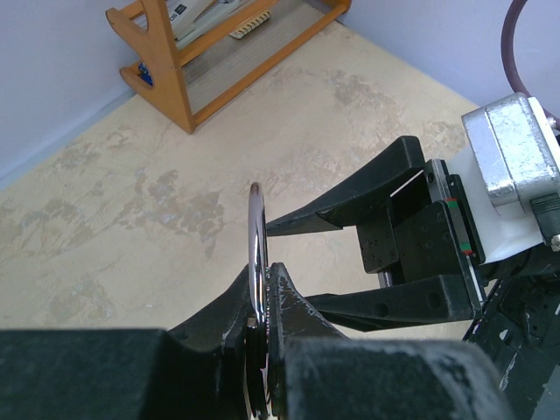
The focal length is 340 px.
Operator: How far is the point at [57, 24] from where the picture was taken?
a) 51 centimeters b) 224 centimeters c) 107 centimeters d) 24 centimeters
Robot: a
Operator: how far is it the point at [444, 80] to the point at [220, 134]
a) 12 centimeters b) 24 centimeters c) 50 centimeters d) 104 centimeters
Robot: c
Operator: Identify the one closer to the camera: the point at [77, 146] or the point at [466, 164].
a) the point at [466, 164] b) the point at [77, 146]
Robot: a
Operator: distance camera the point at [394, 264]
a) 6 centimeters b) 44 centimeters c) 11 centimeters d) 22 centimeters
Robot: d
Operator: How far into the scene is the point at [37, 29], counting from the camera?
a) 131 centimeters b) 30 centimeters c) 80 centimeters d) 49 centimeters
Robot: d
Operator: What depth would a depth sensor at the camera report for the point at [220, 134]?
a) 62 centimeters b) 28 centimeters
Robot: a
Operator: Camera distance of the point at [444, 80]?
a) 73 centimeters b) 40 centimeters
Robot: a
